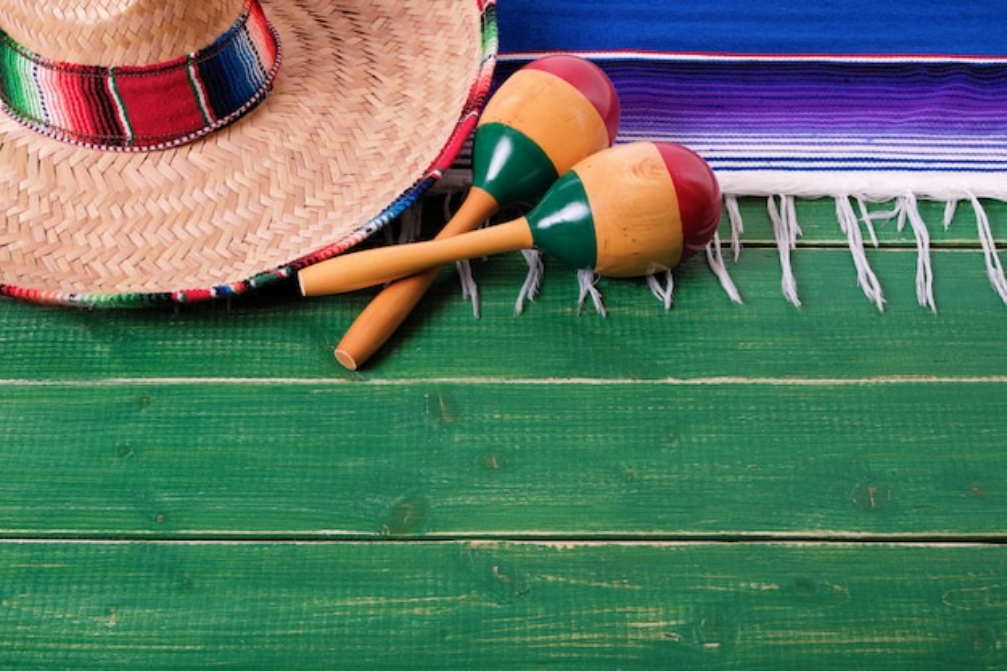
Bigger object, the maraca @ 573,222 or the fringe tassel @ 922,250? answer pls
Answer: the maraca
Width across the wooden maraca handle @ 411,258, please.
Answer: roughly 16 mm
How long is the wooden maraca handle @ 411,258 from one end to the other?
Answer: roughly 125 mm
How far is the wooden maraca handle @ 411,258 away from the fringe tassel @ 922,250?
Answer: roughly 296 mm
